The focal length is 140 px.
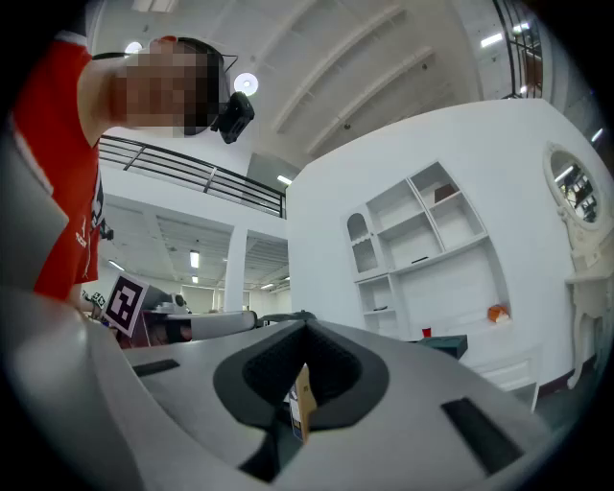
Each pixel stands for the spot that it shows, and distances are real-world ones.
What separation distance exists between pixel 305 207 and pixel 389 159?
4.520 feet

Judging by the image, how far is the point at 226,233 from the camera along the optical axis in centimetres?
234.0

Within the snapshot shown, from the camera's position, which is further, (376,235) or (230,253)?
(230,253)

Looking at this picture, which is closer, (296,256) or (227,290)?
(227,290)

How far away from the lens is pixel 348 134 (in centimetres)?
297.8

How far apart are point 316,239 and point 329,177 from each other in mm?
928

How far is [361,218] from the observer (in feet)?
3.754

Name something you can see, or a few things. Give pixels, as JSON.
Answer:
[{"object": "box", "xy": [451, 343]}]

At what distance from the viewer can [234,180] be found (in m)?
2.463

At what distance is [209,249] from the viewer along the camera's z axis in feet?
9.033

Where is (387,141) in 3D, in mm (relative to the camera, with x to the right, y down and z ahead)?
(893, -1176, 1319)

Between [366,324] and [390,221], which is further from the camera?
[390,221]

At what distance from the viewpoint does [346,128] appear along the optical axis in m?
2.881

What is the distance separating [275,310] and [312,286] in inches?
178.83

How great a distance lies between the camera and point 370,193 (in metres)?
1.397

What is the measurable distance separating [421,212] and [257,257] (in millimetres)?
3224

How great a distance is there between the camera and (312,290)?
1757mm

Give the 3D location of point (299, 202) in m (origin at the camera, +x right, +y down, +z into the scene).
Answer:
(-0.149, -0.738, 2.475)
